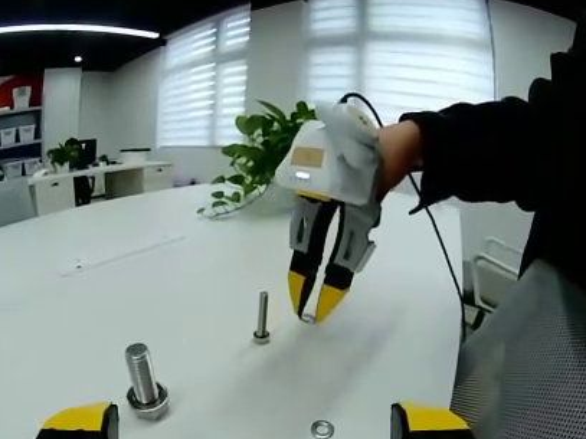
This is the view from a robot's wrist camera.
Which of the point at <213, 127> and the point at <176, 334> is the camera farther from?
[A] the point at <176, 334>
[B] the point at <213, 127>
B
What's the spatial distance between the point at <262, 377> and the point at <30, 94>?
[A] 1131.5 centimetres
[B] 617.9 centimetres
B
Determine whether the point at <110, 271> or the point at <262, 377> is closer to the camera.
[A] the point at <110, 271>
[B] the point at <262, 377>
B
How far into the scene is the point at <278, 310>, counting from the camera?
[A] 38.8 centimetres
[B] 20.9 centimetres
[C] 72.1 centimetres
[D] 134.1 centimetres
A
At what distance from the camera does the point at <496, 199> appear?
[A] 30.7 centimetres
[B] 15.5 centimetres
A
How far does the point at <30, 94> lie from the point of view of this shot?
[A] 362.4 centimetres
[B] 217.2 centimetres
A
